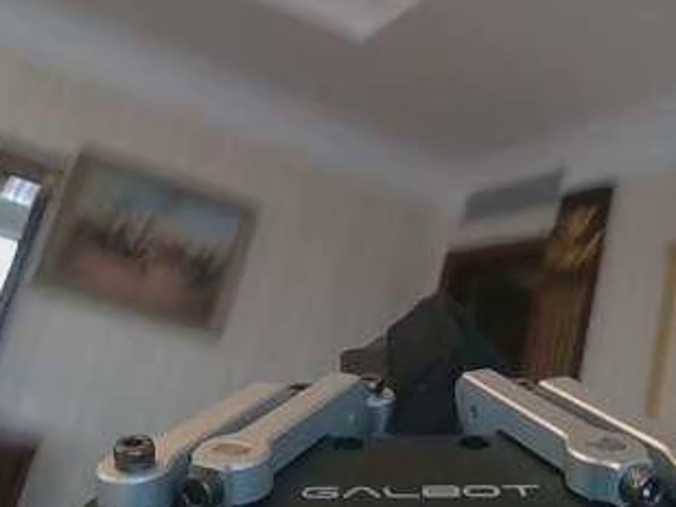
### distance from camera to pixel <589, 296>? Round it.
approximately 308 cm

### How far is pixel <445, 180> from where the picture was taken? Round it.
approximately 406 cm

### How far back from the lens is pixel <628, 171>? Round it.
approximately 307 cm

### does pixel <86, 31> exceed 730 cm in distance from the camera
no

